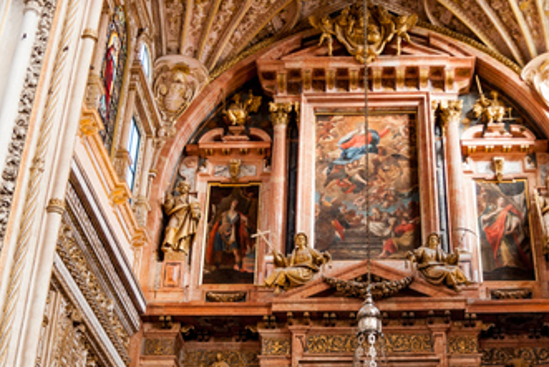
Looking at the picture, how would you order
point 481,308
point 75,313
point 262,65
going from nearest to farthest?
point 75,313
point 481,308
point 262,65

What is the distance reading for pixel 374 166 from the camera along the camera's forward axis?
20.6 metres

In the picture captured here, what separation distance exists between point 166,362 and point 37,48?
7700mm

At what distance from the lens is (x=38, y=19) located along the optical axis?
12.3 metres

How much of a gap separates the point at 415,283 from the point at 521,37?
6202 millimetres

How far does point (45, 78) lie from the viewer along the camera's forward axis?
11964 millimetres

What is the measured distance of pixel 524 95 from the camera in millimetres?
20766

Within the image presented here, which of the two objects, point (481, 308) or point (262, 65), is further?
point (262, 65)

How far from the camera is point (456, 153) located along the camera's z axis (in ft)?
66.3

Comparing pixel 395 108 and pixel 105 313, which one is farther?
pixel 395 108

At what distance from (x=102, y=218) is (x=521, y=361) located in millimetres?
7972

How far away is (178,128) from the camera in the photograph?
20.8m

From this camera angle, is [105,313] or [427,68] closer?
[105,313]

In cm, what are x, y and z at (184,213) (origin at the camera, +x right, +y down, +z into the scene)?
(-177, 61, 1992)

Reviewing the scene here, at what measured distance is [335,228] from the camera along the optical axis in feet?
65.3

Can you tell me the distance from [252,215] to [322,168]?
174 cm

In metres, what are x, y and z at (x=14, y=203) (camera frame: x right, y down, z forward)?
(-2.79, 0.22, 10.94)

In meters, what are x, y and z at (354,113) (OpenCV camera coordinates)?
(1.72, -1.49, 21.22)

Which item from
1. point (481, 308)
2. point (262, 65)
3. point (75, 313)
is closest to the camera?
point (75, 313)

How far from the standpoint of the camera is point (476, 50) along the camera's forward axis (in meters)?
21.5

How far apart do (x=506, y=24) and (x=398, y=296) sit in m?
6.69

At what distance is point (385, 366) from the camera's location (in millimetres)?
17713

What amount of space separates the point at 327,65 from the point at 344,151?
191cm
